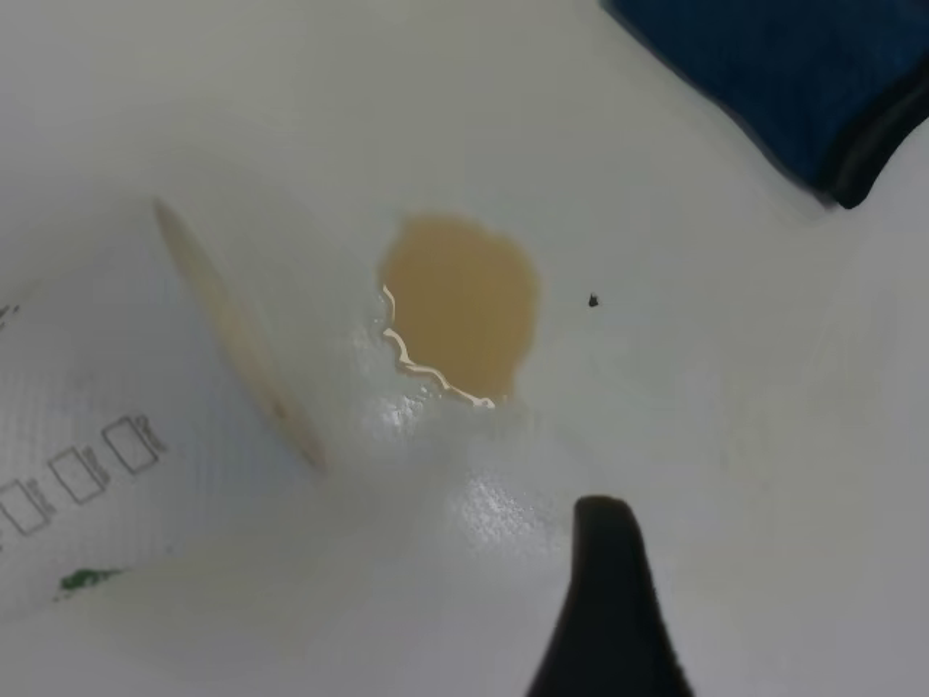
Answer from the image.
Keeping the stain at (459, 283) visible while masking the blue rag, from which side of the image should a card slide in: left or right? right
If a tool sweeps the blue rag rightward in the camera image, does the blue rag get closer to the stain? no
